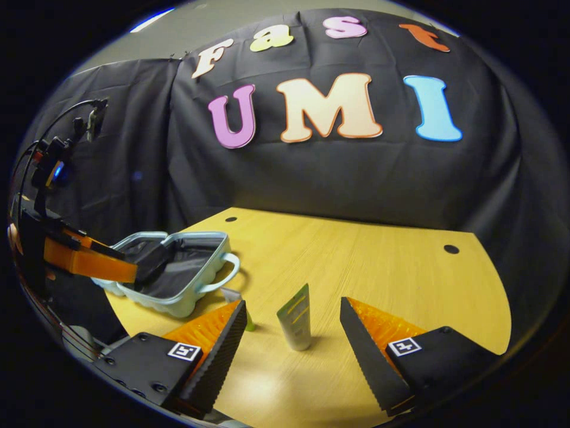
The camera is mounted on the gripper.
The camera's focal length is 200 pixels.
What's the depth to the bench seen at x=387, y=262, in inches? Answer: It's 17.4 in away.
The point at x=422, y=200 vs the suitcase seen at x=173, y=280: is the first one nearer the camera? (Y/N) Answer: N
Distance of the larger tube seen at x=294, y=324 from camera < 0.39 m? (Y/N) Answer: Y
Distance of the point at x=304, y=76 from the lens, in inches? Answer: 21.9 in.
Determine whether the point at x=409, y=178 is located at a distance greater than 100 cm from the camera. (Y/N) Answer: N
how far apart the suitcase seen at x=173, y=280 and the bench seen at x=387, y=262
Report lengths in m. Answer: The distance is about 0.589 m.
